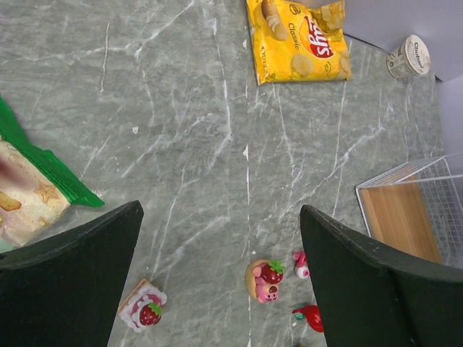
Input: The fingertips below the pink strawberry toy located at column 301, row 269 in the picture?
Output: no
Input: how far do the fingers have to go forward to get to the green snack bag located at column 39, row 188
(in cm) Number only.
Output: 7.4
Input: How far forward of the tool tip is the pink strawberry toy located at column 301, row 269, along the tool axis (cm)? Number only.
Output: 9.5
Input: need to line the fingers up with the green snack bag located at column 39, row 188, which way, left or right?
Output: left
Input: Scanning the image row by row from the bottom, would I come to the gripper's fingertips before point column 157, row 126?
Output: yes
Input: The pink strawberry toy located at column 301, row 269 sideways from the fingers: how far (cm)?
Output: right: 12.0
